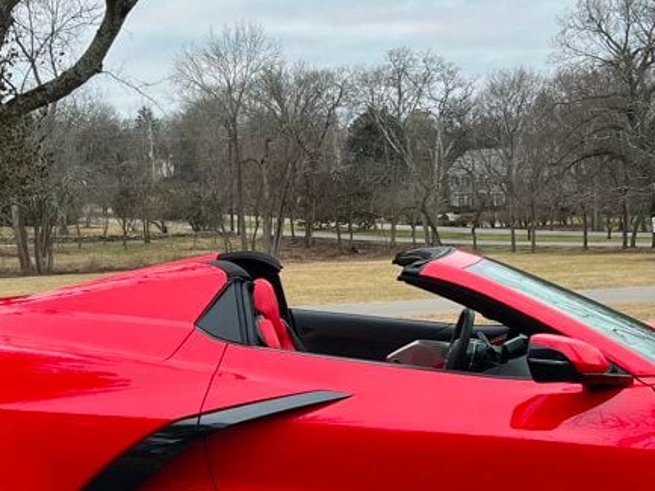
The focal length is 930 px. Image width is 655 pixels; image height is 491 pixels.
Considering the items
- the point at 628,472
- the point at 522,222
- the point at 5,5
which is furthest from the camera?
the point at 522,222

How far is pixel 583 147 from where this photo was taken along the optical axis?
179 ft

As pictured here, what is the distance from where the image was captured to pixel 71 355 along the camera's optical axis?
297cm

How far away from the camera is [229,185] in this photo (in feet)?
188

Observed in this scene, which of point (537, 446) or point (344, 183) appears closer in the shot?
point (537, 446)

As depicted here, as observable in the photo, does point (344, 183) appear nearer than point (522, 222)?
Yes

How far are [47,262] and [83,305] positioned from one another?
1926 inches

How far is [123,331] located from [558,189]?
5797 cm

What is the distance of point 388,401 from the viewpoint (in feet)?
9.26

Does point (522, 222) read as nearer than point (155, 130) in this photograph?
No

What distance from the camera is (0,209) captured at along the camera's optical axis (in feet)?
45.9

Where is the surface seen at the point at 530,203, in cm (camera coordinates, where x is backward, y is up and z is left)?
(-6049, 271, -1327)

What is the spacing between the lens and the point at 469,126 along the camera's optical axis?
66.5 m

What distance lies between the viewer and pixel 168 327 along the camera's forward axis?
3.05 metres

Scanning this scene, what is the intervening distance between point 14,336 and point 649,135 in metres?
52.0

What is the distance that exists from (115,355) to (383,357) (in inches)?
55.0

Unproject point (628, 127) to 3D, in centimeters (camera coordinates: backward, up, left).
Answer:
(-5259, 663, -1707)

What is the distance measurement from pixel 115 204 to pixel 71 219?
4218mm

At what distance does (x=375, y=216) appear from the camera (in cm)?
7039

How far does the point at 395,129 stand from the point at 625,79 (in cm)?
1796

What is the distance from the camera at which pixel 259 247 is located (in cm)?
5951

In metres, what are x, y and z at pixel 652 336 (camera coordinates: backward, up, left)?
(-3.31, -0.33, -1.17)

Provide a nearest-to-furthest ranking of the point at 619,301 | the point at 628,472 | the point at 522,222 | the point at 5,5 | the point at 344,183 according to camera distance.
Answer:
1. the point at 628,472
2. the point at 5,5
3. the point at 619,301
4. the point at 344,183
5. the point at 522,222
